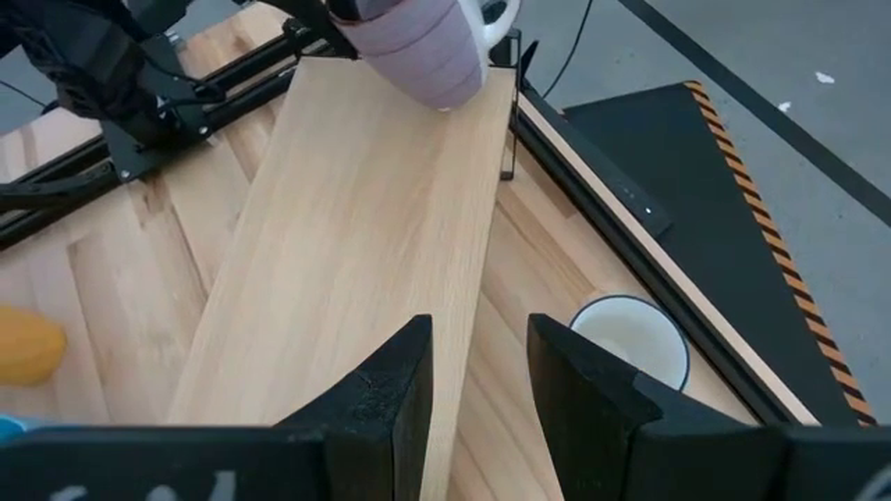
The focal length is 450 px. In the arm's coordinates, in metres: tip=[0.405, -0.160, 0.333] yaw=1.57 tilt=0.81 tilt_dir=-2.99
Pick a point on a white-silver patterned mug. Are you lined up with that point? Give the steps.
White-silver patterned mug: pixel (429, 56)
Going straight down, the gripper lands at: (508, 428)
Error right in the picture ≈ -0.034 m
Error up in the picture ≈ 0.205 m
Picture right, in the arm's axes = (cos(yaw), sin(yaw)) = (cos(1.57), sin(1.57)) = (0.001, 1.000)
Picture up, in the arm's axes = (-sin(yaw), cos(yaw)) = (-1.000, 0.001)
Move = error right × picture right + error up × picture up = -0.034 × (0.001, 1.000) + 0.205 × (-1.000, 0.001) = (-0.205, -0.034) m
Target = tip + move = (0.405, -0.160) + (-0.205, -0.034) = (0.200, -0.194) m
Distance to move = √((-0.205)² + (-0.034)²) = 0.208 m
Lined up (within 0.02 m)? 0.208 ≥ 0.02, so no
